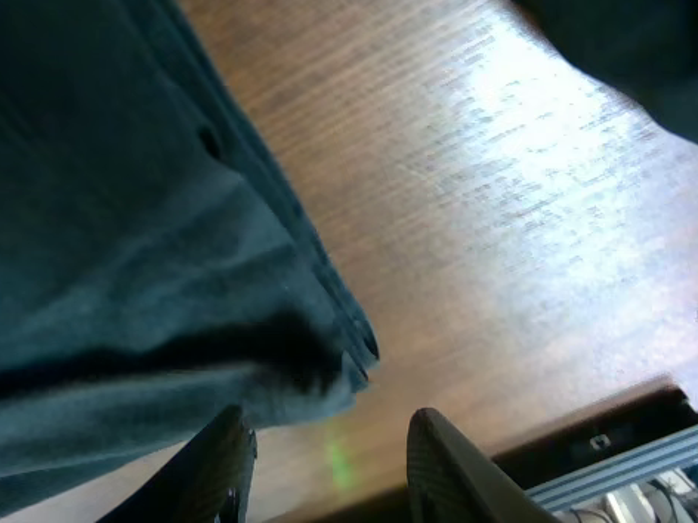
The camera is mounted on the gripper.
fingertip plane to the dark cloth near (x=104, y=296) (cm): 3.4
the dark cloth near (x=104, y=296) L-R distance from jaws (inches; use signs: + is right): -2.2
